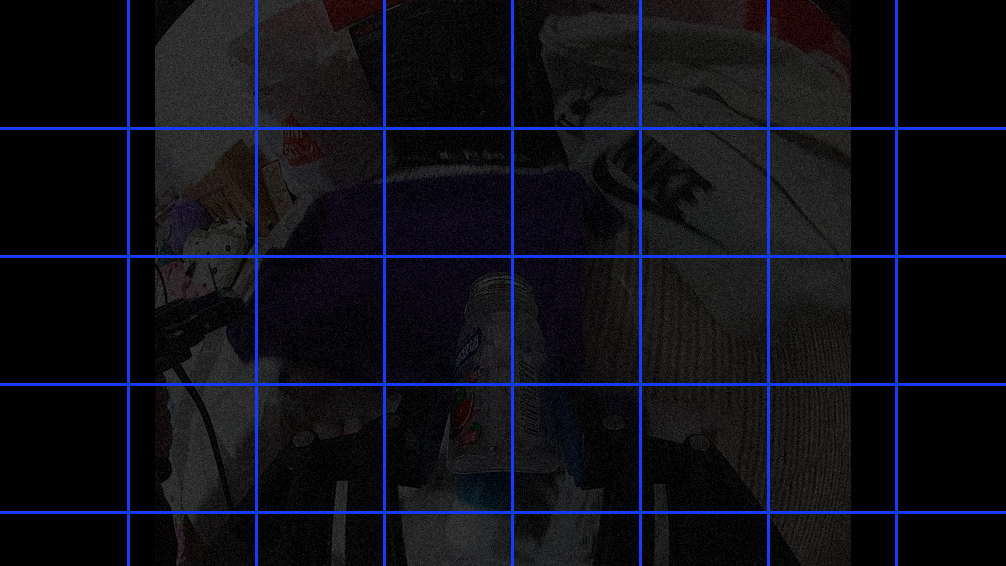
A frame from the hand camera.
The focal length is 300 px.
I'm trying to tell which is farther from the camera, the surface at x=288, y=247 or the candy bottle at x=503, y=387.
the surface at x=288, y=247

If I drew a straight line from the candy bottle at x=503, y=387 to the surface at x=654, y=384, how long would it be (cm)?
approximately 13.4 centimeters

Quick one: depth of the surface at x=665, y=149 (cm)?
approximately 17.1 centimeters

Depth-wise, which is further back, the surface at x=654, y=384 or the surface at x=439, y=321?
the surface at x=439, y=321

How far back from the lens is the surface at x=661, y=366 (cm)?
approximately 18.0 centimeters

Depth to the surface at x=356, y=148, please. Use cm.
approximately 34.5 centimeters

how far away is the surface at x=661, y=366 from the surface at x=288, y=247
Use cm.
approximately 39.2 centimeters

